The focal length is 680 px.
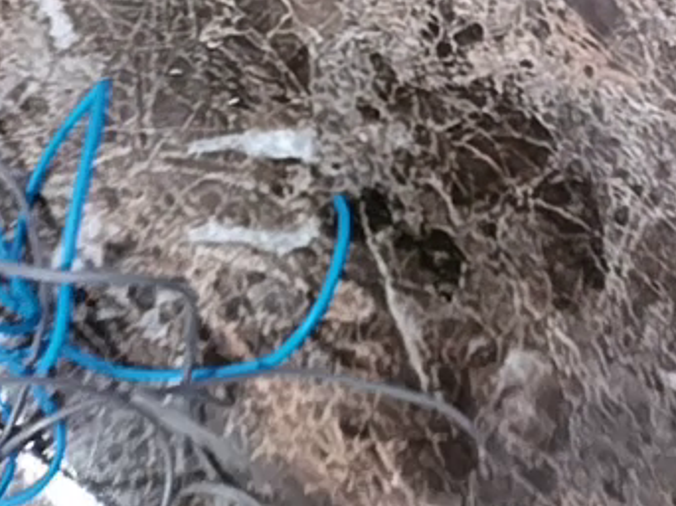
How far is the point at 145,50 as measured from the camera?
119 millimetres

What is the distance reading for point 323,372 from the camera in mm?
127

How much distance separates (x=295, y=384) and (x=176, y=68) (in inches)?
2.48

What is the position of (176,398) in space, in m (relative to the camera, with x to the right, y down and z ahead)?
(-0.031, 0.028, 0.128)

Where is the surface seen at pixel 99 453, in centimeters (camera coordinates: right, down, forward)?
(-4.9, 4.1, 12.9)

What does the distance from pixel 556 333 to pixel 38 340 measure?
0.100m

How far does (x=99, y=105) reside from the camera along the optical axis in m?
0.120

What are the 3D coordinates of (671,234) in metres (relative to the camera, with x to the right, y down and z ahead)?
(0.066, -0.003, 0.124)

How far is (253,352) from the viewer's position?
12.7 centimetres

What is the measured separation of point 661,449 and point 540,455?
2.8 centimetres

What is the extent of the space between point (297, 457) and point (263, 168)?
0.184 feet

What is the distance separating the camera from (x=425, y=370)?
0.417 feet

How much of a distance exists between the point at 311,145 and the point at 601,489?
0.093m

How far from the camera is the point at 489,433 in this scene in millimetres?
129

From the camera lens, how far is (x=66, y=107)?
0.120 meters

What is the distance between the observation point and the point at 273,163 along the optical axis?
4.80 inches

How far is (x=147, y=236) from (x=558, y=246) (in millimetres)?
77

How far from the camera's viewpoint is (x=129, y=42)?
0.119 m
